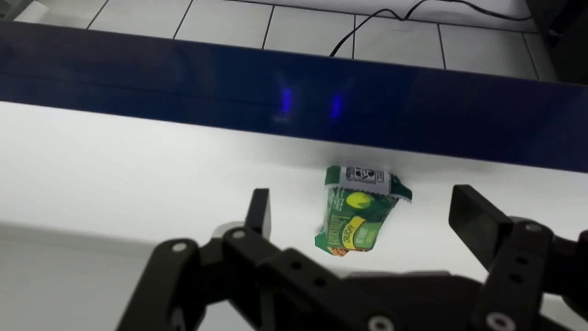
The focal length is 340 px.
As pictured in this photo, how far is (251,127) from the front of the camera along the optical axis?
197 mm

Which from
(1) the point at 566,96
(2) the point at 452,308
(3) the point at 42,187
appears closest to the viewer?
(2) the point at 452,308

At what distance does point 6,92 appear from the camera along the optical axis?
0.204 metres

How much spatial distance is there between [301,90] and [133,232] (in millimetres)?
280

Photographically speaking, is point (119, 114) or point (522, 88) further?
point (522, 88)

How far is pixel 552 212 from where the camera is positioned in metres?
0.227

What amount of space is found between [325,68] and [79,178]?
0.218 m

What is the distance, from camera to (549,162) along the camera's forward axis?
191mm

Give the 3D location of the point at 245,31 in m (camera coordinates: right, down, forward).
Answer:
(-0.119, -0.304, 0.781)

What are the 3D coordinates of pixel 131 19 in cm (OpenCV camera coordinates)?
(-38.6, -32.9, 78.0)

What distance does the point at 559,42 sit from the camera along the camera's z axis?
1.892 feet

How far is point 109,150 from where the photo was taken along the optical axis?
9.15 inches

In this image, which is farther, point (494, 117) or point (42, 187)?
point (42, 187)

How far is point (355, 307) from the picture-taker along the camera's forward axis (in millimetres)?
74

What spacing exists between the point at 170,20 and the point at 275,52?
67.1 centimetres

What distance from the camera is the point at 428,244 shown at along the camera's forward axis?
0.300 meters

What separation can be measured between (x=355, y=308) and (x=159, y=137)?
0.579 feet
